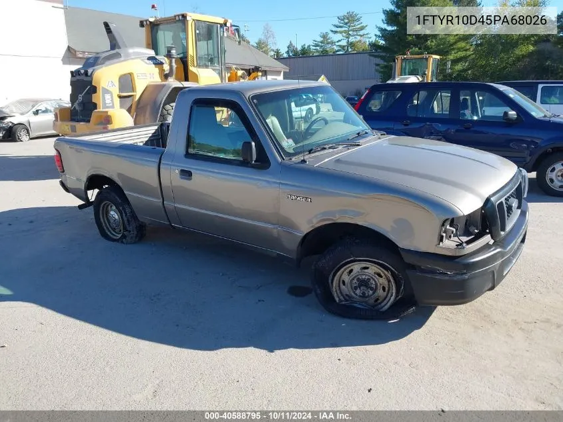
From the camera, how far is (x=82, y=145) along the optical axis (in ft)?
18.9

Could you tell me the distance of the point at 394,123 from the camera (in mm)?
8525

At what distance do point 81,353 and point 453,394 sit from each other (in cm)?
271

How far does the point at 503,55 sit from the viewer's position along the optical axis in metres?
33.0

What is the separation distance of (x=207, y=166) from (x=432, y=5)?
38.5 m

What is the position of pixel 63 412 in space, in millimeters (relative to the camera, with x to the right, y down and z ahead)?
(-1390, 1282, 2942)

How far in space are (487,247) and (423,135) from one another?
5.20 meters

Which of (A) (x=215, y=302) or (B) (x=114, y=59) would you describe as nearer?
(A) (x=215, y=302)

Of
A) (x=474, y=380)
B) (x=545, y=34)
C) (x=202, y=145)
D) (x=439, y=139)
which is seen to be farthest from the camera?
(x=545, y=34)

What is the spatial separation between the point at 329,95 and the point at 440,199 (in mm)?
2207

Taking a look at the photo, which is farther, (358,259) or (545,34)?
(545,34)

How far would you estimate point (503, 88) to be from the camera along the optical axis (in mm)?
7987

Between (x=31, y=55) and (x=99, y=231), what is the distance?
20242 mm

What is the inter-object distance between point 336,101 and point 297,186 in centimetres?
162

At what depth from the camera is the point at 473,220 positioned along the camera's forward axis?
3394 millimetres

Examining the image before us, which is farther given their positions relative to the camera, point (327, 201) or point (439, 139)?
point (439, 139)

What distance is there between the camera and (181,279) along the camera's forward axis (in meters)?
4.78

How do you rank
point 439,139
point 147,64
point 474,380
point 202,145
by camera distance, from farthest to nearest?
point 147,64, point 439,139, point 202,145, point 474,380

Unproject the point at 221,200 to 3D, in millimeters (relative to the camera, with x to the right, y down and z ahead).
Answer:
(-569, -102, 4406)

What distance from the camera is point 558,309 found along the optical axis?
12.7ft

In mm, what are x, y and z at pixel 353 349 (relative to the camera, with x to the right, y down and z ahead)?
(538, 1040, 3467)

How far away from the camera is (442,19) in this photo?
3563cm

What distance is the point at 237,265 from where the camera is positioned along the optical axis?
16.5 ft
